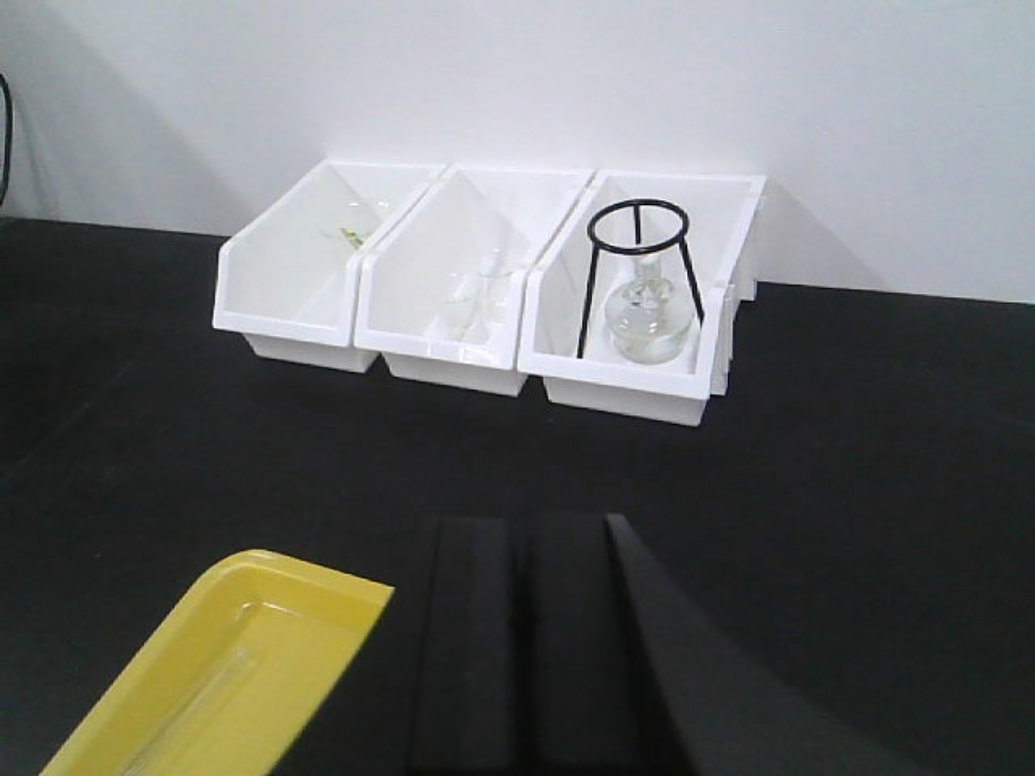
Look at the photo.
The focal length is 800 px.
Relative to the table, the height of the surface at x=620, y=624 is 0.38 meters.
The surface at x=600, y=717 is 0.39 meters above the table.
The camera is 0.46 meters above the table.
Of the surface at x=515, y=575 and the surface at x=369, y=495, the surface at x=369, y=495 is lower.
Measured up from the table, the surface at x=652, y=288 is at 0.07 meters.
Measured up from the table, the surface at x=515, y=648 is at 0.39 meters.
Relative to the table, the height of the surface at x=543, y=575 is 0.38 meters.
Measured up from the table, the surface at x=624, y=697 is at 0.39 meters.
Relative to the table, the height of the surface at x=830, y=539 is 0.00 meters.
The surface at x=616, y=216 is 0.12 meters above the table.
